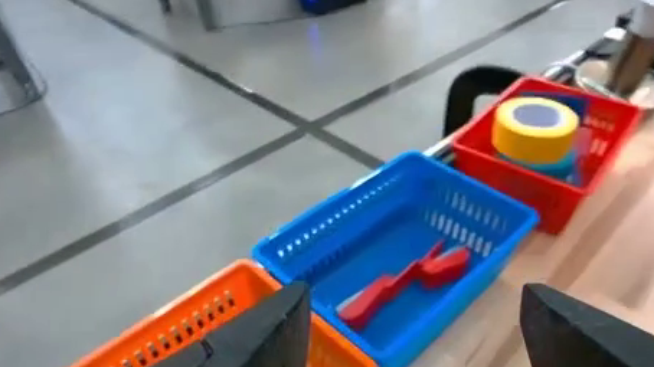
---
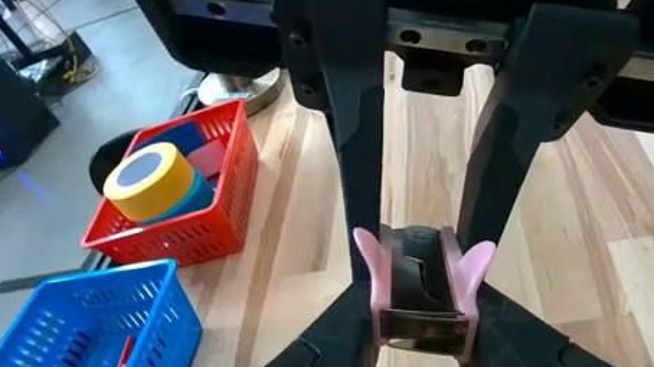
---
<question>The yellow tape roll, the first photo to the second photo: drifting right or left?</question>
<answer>left</answer>
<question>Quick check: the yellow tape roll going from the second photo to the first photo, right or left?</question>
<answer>right</answer>
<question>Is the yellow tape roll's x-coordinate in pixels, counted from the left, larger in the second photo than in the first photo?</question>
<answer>no</answer>
